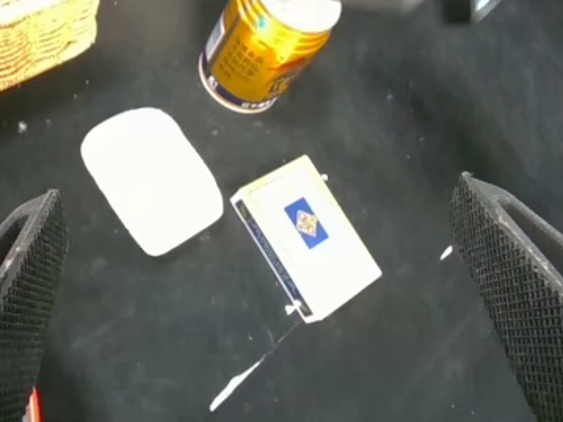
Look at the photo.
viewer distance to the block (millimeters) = 301
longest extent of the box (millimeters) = 94
